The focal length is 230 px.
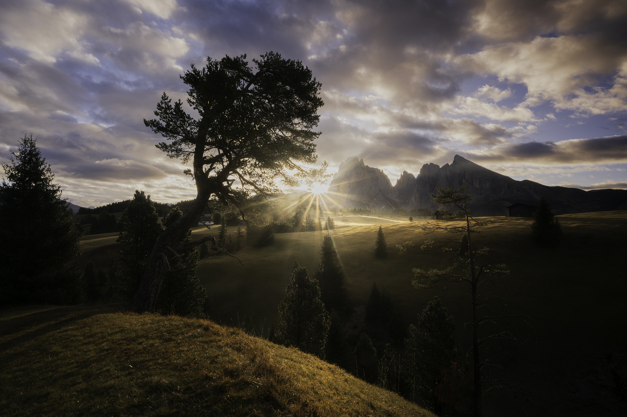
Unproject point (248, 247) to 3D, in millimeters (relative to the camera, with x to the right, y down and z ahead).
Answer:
(-18914, 11248, 66438)

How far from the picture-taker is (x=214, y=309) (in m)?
38.3

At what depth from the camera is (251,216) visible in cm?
1434

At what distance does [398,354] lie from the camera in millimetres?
23703

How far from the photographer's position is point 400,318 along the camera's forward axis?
30.1 metres

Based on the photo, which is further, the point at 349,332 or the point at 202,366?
the point at 349,332

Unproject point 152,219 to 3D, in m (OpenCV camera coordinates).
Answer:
(-16.01, 1.05, 22.73)

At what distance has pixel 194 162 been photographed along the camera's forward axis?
12.7 m

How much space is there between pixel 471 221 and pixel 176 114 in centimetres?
2121

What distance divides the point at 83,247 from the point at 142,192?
59.3 metres

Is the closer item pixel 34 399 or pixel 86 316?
pixel 34 399

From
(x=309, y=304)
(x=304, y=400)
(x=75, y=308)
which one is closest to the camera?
(x=304, y=400)

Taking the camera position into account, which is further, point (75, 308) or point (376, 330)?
point (376, 330)

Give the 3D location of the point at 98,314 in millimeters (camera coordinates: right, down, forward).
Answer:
(-9769, 4823, 10430)

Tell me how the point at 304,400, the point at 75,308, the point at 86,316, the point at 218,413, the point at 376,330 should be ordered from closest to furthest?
the point at 218,413
the point at 304,400
the point at 86,316
the point at 75,308
the point at 376,330

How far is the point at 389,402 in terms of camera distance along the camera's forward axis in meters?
7.35

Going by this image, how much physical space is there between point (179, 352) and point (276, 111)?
11297mm

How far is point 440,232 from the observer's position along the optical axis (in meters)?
56.5

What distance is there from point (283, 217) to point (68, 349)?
425 inches

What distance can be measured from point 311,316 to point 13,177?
25.2 m

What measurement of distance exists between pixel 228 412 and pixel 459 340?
3197 cm

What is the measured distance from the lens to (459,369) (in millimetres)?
16047

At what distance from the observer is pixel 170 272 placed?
20266mm
